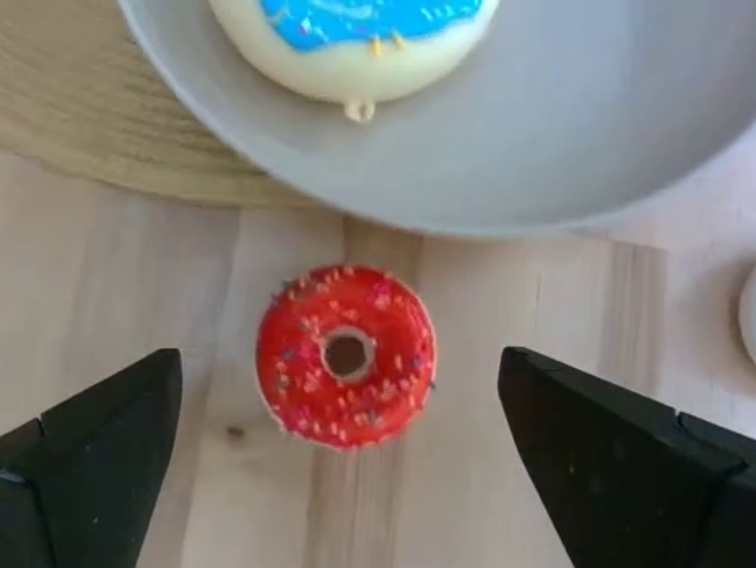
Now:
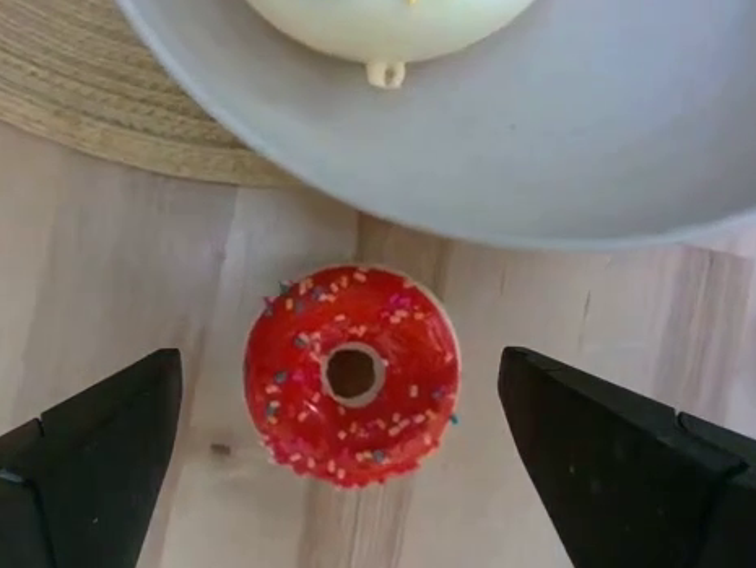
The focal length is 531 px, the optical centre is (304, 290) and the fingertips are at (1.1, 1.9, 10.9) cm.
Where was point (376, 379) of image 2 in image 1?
[366, 357]
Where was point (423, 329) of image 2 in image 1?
[402, 310]
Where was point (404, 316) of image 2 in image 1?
[386, 300]
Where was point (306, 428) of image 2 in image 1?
[311, 397]
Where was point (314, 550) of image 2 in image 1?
[322, 515]
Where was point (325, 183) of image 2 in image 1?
[320, 191]
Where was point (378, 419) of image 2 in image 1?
[370, 386]
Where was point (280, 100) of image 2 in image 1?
[277, 133]
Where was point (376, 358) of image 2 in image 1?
[365, 340]
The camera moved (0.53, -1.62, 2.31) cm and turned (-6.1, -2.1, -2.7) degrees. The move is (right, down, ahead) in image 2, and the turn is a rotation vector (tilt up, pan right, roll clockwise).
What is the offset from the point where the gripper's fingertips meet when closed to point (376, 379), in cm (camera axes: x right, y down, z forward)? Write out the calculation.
Same point in image 1: (366, 357)
Lens distortion: small
With the camera's turn undone = (366, 357) rotated by (6.1, 2.1, 2.7) degrees = (383, 304)
Shift in y = 304 - 379 = -75 px
Pixels from centre = 304 - 290 = 14 px
Depth = (focal length × move down - pixels from centre × move ahead) / shift = (531 × (-1.62) - 14 × 2.31) / (-75) = (-860.22 - 32.34) / (-75) = -892.56 / (-75) = 11.9 cm
Right of the camera = (x - centre x) × depth / focal length = (376 - 304) × 11.9 / 531 = 1.6 cm
Down from the camera = (y - centre y) × depth / focal length = (379 - 290) × 11.9 / 531 = 2.0 cm
From the fingertips = (right, down, depth) - fingertips = (1.6, 2.0, 11.9) - (1.1, 1.9, 10.9) = (0.5, 0.1, 1.0) cm
Would closing now pinch that exact spot? maybe
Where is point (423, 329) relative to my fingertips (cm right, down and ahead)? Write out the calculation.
Same point in image 1: (402, 310)
Lens distortion: small
With the camera's turn undone = (402, 310) rotated by (6.1, 2.1, 2.7) degrees = (423, 258)
Shift in y = 258 - 329 = -71 px
Pixels from centre = 258 - 290 = -32 px
Depth = (focal length × move down - pixels from centre × move ahead) / shift = (531 × (-1.62) - (-32) × 2.31) / (-71) = (-860.22 - (-73.92)) / (-71) = -786.3 / (-71) = 11.1 cm
Right of the camera = (x - centre x) × depth / focal length = (423 - 304) × 11.1 / 531 = 2.5 cm
Down from the camera = (y - centre y) × depth / focal length = (329 - 290) × 11.1 / 531 = 0.8 cm
From the fingertips = (right, down, depth) - fingertips = (2.5, 0.8, 11.1) - (1.1, 1.9, 10.9) = (1.4, -1.1, 0.2) cm
Would closing now pinch that exact spot? maybe
